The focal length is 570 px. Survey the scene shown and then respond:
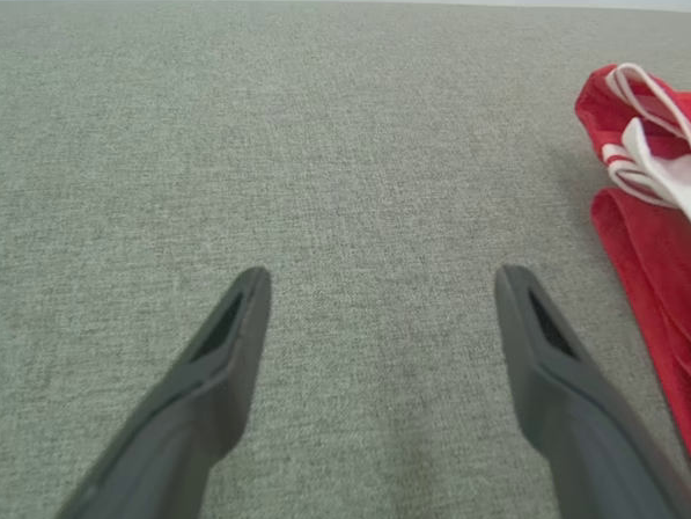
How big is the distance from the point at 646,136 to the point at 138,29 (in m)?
0.26

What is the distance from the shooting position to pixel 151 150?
21.8 cm

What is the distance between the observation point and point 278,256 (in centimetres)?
18.2

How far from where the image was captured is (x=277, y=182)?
20.7 cm

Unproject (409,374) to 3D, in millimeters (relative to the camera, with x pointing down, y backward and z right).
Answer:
(33, -156, 18)

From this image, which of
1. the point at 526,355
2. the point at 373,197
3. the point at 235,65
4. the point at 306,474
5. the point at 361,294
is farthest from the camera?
the point at 235,65

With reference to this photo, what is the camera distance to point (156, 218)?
19.1 centimetres

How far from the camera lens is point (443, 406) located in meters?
0.15

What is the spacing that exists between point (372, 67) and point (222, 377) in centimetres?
22.9

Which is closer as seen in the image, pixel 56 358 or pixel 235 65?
pixel 56 358

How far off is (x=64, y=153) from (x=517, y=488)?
0.19 m

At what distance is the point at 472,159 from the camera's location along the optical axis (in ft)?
0.74

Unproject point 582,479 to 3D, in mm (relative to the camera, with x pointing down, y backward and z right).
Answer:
(29, -71, 31)

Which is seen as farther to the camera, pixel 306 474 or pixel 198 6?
pixel 198 6

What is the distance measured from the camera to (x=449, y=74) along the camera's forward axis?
278 millimetres

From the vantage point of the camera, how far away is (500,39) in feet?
1.04

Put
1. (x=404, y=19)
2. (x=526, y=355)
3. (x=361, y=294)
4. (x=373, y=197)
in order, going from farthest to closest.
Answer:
(x=404, y=19) > (x=373, y=197) > (x=361, y=294) > (x=526, y=355)

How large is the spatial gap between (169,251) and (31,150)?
3.13 inches

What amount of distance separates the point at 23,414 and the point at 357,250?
0.341 ft

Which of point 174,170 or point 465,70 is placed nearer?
point 174,170

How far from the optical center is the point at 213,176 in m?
0.21

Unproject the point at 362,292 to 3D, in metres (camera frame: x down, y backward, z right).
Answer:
(0.011, -0.174, 0.005)

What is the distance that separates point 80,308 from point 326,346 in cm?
7.2
